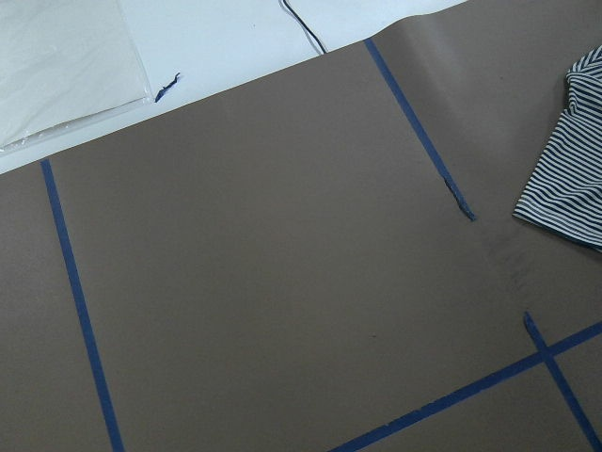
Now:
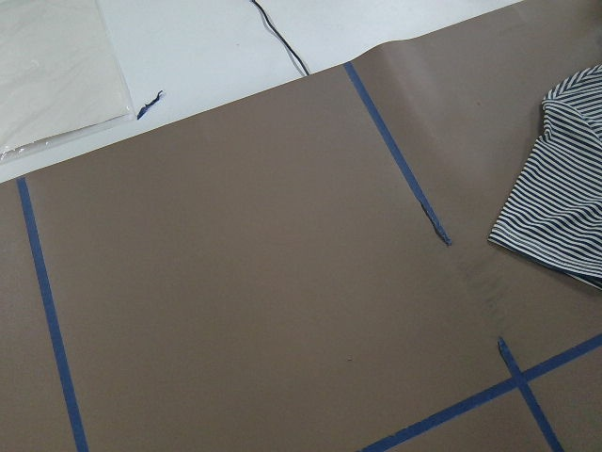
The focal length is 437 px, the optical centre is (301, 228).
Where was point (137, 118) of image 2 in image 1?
[155, 100]
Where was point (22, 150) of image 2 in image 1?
[42, 134]
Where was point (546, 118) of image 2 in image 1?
[571, 91]
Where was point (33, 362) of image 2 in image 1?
[62, 339]
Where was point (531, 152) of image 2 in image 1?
[557, 125]
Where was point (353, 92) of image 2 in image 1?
[373, 69]
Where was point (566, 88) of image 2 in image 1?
[591, 61]
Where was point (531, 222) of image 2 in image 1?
[557, 197]
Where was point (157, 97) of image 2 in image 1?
[175, 79]
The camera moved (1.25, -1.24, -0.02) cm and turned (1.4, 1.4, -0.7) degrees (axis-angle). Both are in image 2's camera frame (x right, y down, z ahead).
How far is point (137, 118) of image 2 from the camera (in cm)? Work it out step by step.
Same point in image 1: (155, 100)
Lens distortion: small
Without the rotation = (155, 100) rotated by (-1.4, -1.4, 0.7) degrees = (146, 109)
Parallax in x = 146 - 137 = 9 px, too small to triangulate
Depth by eye ≈ 63.3 cm
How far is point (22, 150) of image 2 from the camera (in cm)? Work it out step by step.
Same point in image 1: (42, 134)
Lens distortion: small
Without the rotation = (42, 134) rotated by (-1.4, -1.4, 0.7) degrees = (30, 141)
Parallax in y = 141 - 150 = -9 px, too small to triangulate
Depth by eye ≈ 61.6 cm
